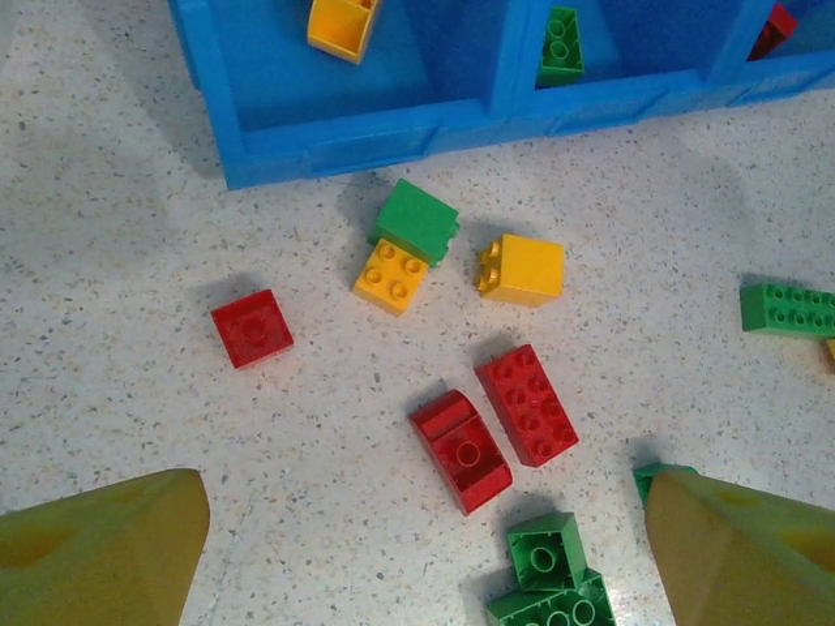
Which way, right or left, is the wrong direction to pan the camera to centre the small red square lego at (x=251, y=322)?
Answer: right
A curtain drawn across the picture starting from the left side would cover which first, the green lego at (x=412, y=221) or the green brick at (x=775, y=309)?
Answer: the green lego
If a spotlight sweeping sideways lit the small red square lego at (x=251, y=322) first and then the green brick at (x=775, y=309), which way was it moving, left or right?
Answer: right
